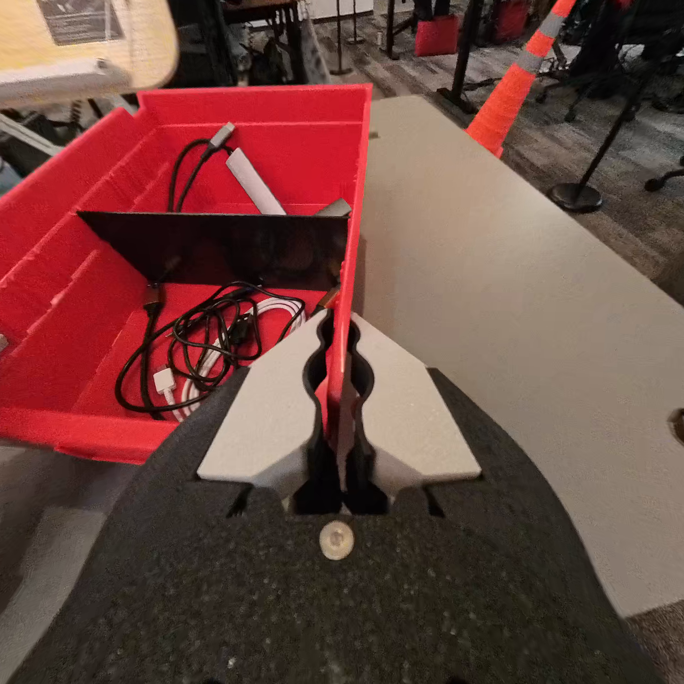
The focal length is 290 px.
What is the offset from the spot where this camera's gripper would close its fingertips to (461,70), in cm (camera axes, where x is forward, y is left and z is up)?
(202.5, -90.5, 204.8)

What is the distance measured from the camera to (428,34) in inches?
123.30

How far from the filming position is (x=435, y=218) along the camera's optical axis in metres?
0.331

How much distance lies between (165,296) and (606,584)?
1.156 ft

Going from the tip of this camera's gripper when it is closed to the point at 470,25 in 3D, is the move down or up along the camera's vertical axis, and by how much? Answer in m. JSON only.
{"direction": "up", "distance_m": 2.167}

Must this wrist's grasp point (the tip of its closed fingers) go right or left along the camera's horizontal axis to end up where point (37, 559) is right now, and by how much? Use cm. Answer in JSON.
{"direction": "left", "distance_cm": 17.2}

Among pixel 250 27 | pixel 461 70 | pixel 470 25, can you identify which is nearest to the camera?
pixel 470 25

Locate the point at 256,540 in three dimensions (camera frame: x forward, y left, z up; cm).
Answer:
(4.9, 1.5, -3.4)

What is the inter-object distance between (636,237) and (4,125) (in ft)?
6.506

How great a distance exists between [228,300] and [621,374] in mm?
302

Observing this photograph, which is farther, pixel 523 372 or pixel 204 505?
pixel 523 372

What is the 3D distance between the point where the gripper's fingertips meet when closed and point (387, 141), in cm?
44.1

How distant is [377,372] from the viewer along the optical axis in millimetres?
93

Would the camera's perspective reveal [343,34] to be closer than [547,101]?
No

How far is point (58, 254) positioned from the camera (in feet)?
0.636

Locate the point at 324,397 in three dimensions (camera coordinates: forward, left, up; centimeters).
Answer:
(19.3, 1.2, -3.7)

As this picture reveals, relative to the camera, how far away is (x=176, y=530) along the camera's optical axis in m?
0.054

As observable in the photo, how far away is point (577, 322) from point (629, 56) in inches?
156.35

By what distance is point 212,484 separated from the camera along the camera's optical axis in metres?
0.062

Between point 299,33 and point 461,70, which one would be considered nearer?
point 299,33

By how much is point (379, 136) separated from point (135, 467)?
0.546 metres

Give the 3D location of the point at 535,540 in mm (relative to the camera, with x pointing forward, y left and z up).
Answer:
(53, -36, -37)

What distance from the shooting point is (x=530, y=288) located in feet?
0.852

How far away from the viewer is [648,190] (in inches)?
58.33

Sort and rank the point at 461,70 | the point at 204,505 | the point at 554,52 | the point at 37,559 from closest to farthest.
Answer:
1. the point at 204,505
2. the point at 37,559
3. the point at 461,70
4. the point at 554,52

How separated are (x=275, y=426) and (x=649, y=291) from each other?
1.110 ft

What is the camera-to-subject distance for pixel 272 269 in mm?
237
